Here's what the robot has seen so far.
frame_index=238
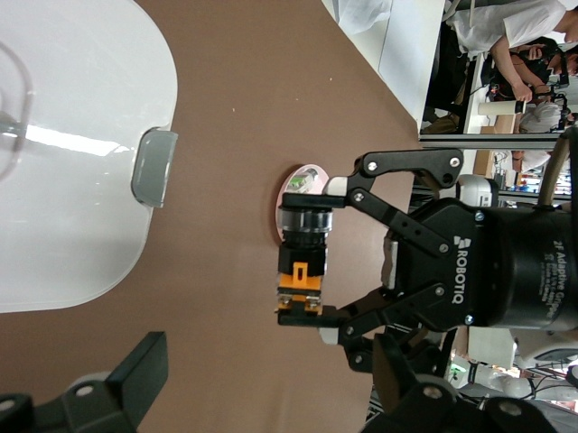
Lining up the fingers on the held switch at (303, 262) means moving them 1.7 centimeters to the right and 3.5 centimeters up.
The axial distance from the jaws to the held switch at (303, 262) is 4.2 centimeters.
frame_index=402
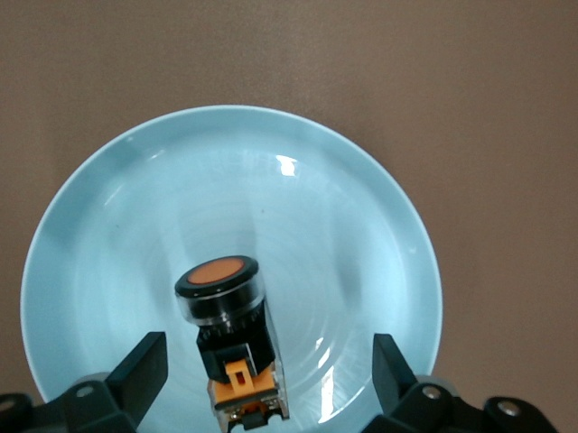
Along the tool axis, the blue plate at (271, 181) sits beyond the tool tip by 0.5 centimeters.
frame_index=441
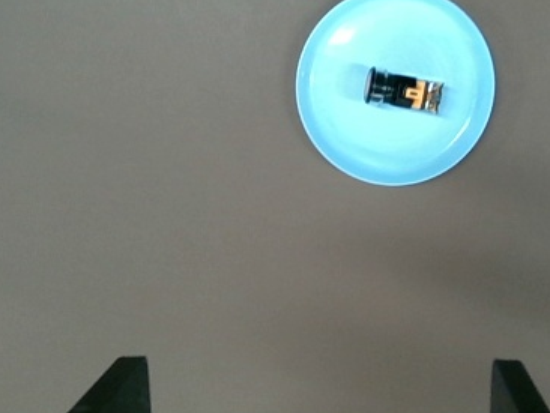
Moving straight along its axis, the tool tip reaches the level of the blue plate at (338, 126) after 41.2 centimeters.
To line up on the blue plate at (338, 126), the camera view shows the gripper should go up.
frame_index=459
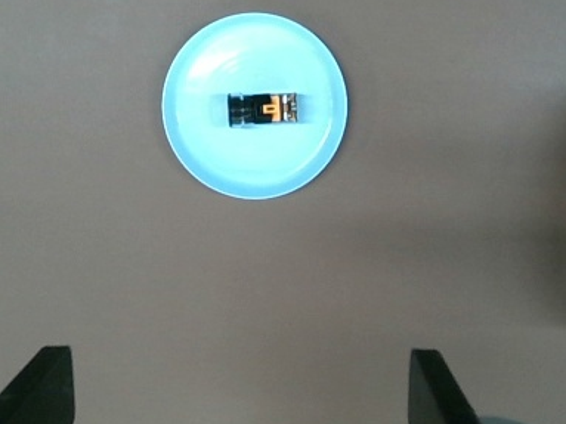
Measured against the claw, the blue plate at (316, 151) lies right.
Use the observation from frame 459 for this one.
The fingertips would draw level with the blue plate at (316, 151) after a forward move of 43.2 centimeters.
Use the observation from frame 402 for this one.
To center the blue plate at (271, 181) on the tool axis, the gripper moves 0.1 centimeters to the right and 8.0 centimeters up.
